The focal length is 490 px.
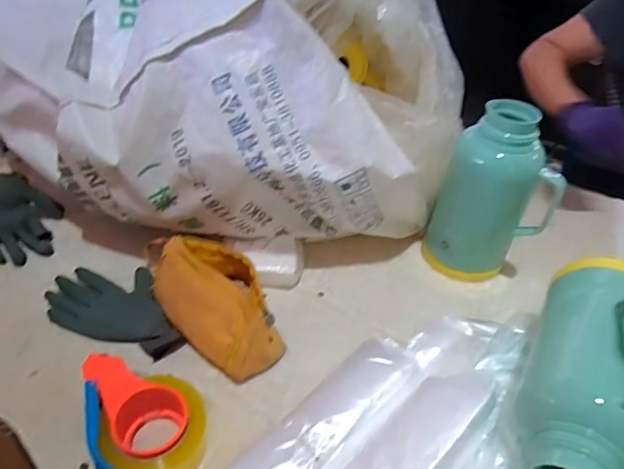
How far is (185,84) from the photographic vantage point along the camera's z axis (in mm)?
634

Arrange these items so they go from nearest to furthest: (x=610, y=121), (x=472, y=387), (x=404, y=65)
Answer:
(x=472, y=387) → (x=610, y=121) → (x=404, y=65)

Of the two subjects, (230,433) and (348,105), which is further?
(348,105)

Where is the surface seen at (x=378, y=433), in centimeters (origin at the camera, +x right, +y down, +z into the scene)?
(7.0, 21.1, 52.0)

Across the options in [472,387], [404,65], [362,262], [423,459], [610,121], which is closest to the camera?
[423,459]

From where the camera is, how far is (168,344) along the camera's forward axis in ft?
2.14

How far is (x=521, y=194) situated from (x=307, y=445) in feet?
1.50

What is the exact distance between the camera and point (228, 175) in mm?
652

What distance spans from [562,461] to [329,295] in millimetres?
378

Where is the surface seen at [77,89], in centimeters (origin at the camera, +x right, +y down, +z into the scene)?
(-32.3, -20.0, 67.1)

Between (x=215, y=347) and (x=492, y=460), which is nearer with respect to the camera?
(x=492, y=460)

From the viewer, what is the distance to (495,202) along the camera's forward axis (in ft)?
2.36

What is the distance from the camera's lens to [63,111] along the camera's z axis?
2.130 feet

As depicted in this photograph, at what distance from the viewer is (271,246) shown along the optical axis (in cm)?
76.2

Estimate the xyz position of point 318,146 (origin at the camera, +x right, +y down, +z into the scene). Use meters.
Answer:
(0.009, -0.114, 0.637)

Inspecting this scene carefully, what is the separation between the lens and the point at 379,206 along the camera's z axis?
2.375ft

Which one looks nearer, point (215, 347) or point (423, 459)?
point (423, 459)

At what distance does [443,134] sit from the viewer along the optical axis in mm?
751

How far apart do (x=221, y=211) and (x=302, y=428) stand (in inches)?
12.21

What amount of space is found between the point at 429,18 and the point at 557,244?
1.856 feet

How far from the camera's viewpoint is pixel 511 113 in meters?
0.67

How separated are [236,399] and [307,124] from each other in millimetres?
359

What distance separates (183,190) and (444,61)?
27.49 inches
